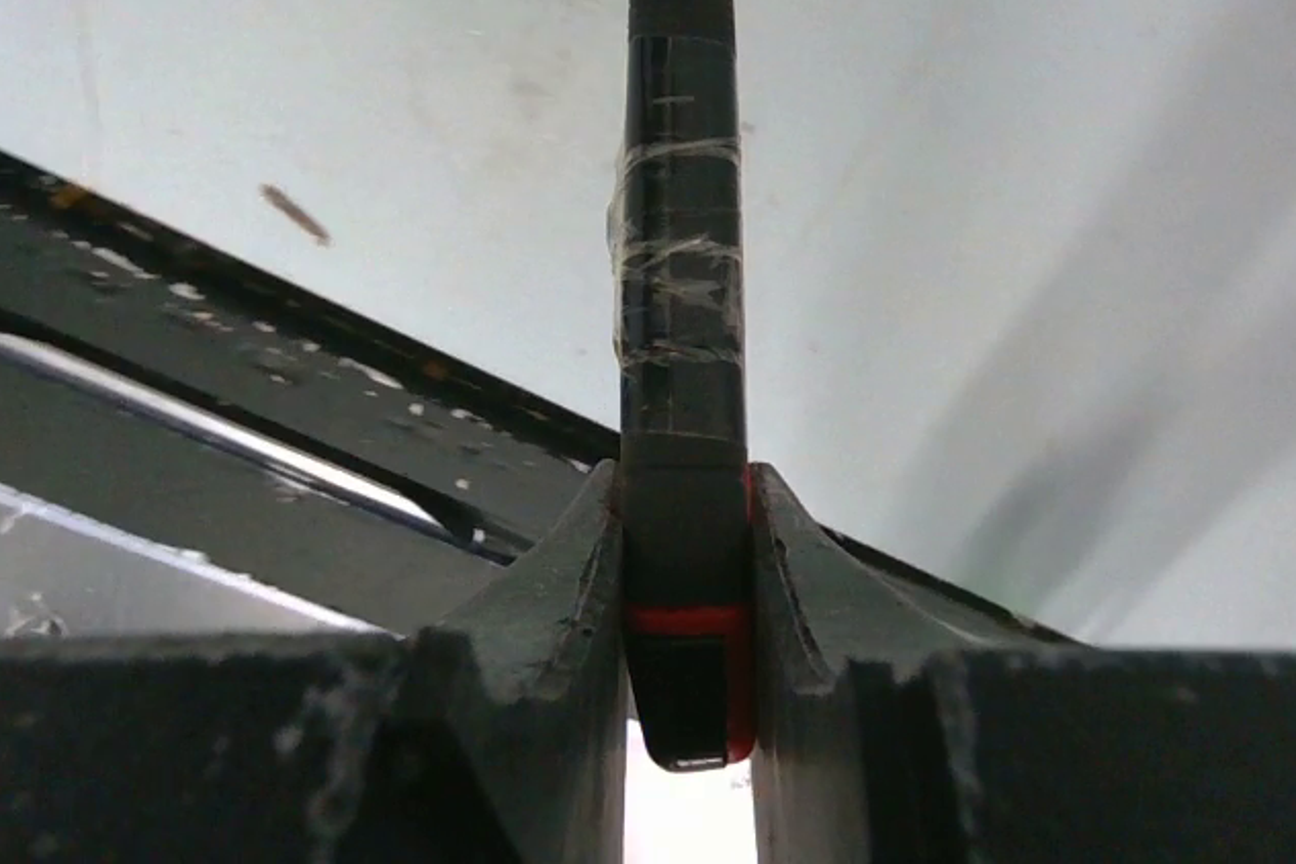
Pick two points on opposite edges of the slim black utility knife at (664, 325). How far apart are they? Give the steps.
True span ≈ 1.7 cm
Edge pixels: (617, 327), (742, 324)
Span in the image = √((742 - 617)² + (327 - 324)²) = 125 px
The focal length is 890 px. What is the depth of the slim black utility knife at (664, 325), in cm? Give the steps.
Depth = focal length · true span / span in the image = 890 · 1.7 / 125 = 12.1 cm
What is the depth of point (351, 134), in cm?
31.1
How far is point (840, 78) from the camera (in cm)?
31.2
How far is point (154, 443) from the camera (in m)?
0.355
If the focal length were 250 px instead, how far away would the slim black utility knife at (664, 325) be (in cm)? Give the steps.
Depth = focal length · true span / span in the image = 250 · 1.7 / 125 = 3.4 cm
